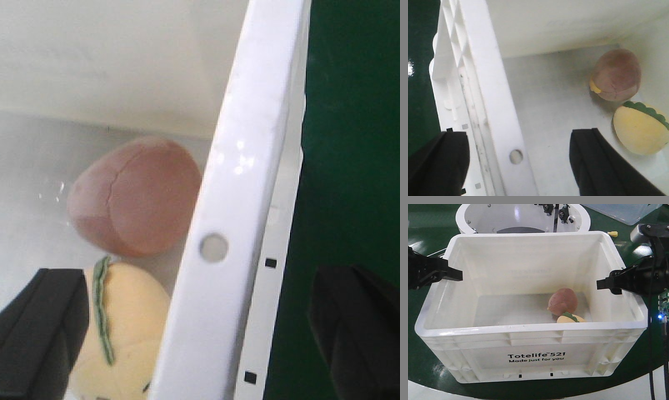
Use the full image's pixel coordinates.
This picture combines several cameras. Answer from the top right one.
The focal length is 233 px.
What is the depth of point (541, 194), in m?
0.328
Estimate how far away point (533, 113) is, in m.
0.362
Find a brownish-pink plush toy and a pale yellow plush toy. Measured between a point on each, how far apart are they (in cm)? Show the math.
Brownish-pink plush toy: pixel (616, 73), depth: about 35.4 cm
Pale yellow plush toy: pixel (639, 131), depth: about 34.4 cm
Offset across the image: about 9.1 cm
Depth offset = 35.4 - 34.4 = 1.0 cm
Straight-line distance = sqrt(offset across the image^2 + depth offset^2) = sqrt(9.1^2 + 1.0^2) = 9.2 cm
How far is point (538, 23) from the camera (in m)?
0.286
